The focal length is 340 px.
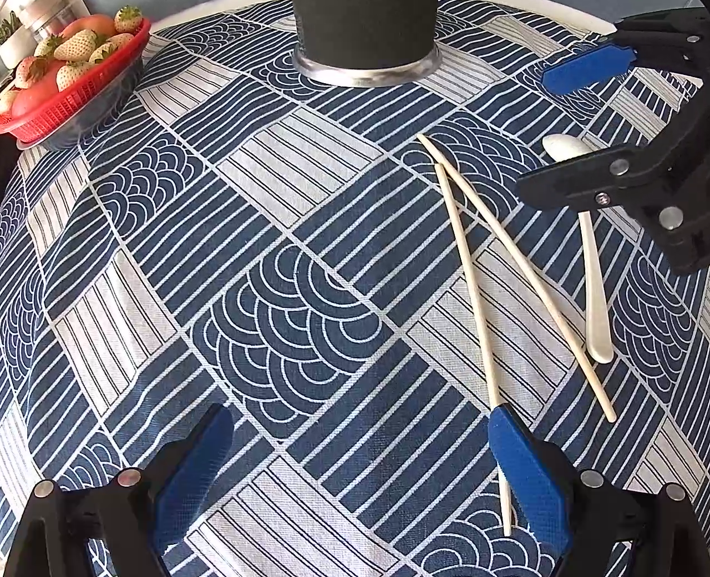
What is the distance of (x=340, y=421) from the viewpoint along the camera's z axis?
0.447ft

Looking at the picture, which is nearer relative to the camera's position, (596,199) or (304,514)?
(596,199)

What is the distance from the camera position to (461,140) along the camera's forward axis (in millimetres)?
191

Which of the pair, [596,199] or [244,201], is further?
[244,201]

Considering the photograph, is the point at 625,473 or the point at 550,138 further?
the point at 550,138

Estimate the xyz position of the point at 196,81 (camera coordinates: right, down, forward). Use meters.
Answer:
(-0.135, -0.181, 0.232)

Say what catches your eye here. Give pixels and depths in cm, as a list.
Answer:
- chopsticks (473,287): 15.2 cm

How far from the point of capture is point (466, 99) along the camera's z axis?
0.679 feet

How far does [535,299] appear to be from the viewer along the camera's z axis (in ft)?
0.501

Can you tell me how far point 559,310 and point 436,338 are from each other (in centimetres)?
6.8

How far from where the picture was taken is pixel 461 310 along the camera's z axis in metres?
0.152

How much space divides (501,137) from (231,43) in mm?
262

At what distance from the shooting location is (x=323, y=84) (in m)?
0.217

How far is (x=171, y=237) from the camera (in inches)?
6.79

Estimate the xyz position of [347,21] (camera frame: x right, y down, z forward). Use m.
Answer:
(-0.005, -0.171, 0.169)

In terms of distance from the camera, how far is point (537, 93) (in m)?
0.212

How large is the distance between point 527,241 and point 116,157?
0.287 meters

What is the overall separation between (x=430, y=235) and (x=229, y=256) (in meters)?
0.102
